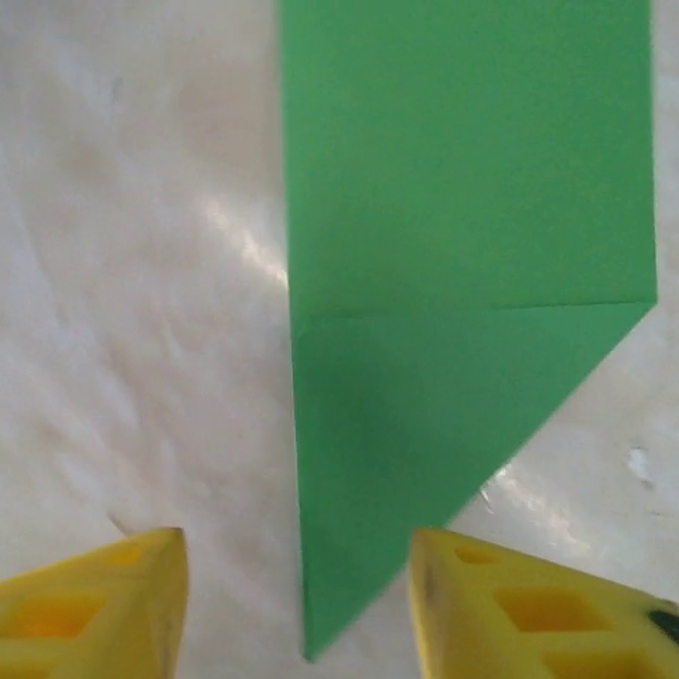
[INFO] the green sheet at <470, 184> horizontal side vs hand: right
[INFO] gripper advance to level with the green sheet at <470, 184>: 9 cm
